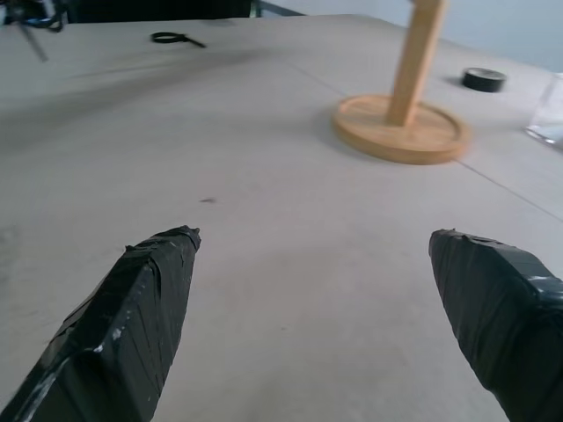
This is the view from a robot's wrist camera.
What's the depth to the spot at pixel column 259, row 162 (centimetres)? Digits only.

27.5

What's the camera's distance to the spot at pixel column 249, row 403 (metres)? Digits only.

0.129

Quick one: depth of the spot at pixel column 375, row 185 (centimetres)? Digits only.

26.1

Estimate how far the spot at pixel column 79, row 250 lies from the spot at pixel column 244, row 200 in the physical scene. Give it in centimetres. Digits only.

10.2

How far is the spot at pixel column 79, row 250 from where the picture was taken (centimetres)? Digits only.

19.2

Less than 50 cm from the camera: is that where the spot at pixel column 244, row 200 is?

Yes.

